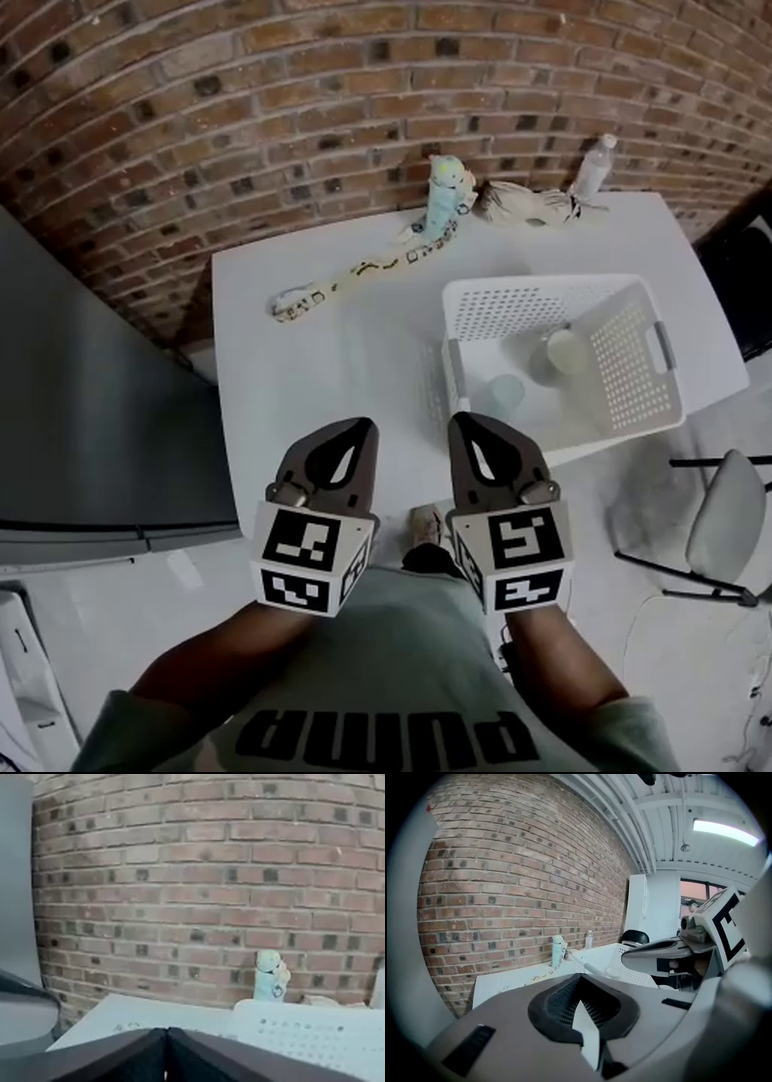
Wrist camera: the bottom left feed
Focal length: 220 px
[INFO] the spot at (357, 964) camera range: 568 millimeters
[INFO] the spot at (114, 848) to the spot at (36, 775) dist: 511 millimeters
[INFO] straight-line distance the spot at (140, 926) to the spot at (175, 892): 152 millimeters
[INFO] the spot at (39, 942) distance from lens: 738 millimeters
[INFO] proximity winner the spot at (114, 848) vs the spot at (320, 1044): the spot at (320, 1044)
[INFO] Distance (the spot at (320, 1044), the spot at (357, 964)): 426 millimeters
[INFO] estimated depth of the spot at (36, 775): 614 millimeters
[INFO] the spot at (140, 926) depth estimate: 653 millimeters
